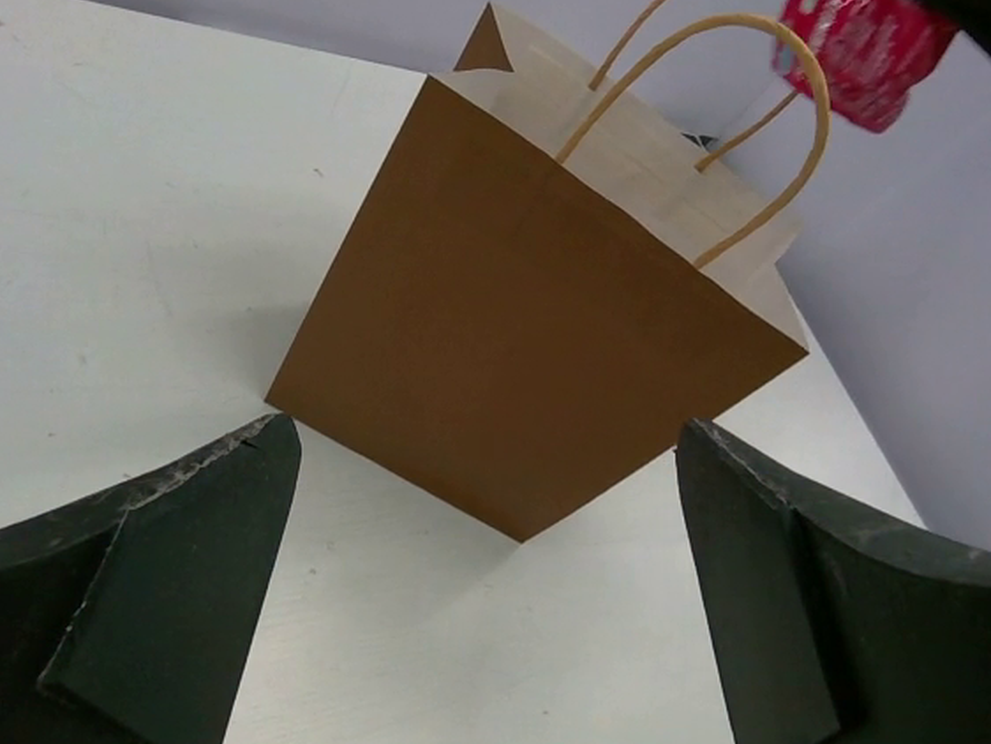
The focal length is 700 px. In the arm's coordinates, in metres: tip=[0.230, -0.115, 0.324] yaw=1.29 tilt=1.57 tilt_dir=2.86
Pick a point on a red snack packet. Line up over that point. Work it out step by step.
Red snack packet: pixel (871, 37)
Going straight down, the gripper lands at: (215, 709)
Offset right in the picture ≈ 0.126 m
Offset up in the picture ≈ 0.181 m
Picture right, in the arm's axes = (cos(yaw), sin(yaw)) = (cos(1.29), sin(1.29)) = (0.277, 0.961)
Picture up, in the arm's axes = (-sin(yaw), cos(yaw)) = (-0.961, 0.277)
Move = offset right × picture right + offset up × picture up = 0.126 × (0.277, 0.961) + 0.181 × (-0.961, 0.277) = (-0.139, 0.171) m
New position = tip + move = (0.230, -0.115) + (-0.139, 0.171) = (0.091, 0.056) m
Length of the move = √((-0.139)² + 0.171²) = 0.220 m
Lined up before the move (within 0.02 m)? 0.220 ≥ 0.02, so no
